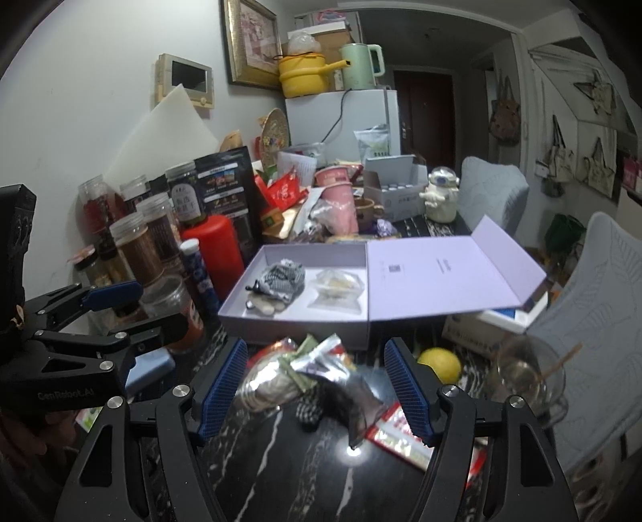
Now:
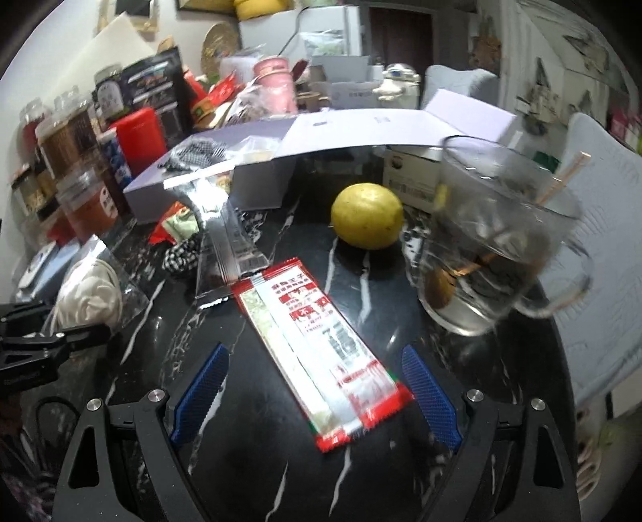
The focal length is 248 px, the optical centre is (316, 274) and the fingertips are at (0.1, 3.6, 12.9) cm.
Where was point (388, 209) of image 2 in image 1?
[454, 374]
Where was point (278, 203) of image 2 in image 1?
[366, 346]
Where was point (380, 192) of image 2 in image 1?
[449, 358]
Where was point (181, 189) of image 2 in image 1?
[312, 369]
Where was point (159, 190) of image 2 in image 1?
[258, 325]
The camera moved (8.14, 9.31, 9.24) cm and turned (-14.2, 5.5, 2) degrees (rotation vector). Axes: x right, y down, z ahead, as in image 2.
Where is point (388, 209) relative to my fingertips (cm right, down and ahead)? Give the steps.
Match in image 1: (454, 374)
Lens distortion: too large to triangulate
Depth by eye ≈ 17.2 cm
Right of the camera ≈ 5.3 cm
Down from the camera ≈ -4.7 cm
From the fingertips = (right, down, depth) - fingertips = (5.3, -4.7, 17.2) - (0.1, 3.6, 12.9) = (5.2, -8.3, 4.3) cm
If I closed now, would that point be between the fingertips? no
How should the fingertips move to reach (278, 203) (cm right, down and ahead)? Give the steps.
Match in image 1: (366, 346)
Lens distortion: too large to triangulate
Depth by eye ≈ 26.3 cm
Right of the camera ≈ -4.2 cm
Down from the camera ≈ -7.7 cm
From the fingertips = (right, down, depth) - fingertips = (-4.2, -7.7, 26.3) - (0.1, 3.6, 12.9) = (-4.3, -11.3, 13.4) cm
If I closed now, would that point be between the fingertips? no
